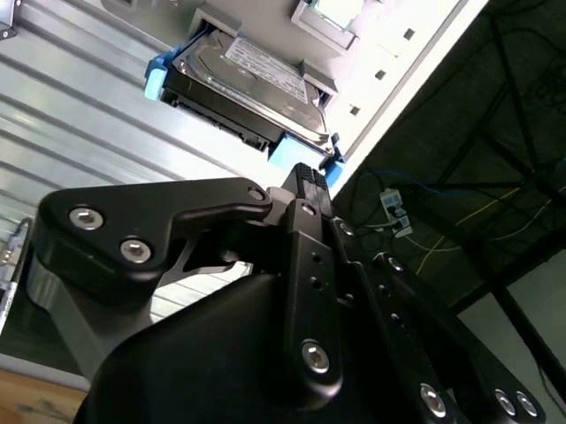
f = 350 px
(1) depth of the disk located at (253, 75)
Solution: roughly 21.7 centimetres
(2) More than 240 centimetres between the camera and point (505, 16)?
Solution: no
(3) Point (507, 155) — depth?
Solution: roughly 105.1 centimetres
(4) In this picture, how far from the camera is point (206, 395)?
Solution: roughly 5.7 centimetres
(5) Distance from camera: which is greater, point (294, 378) or point (270, 43)?
Solution: point (270, 43)
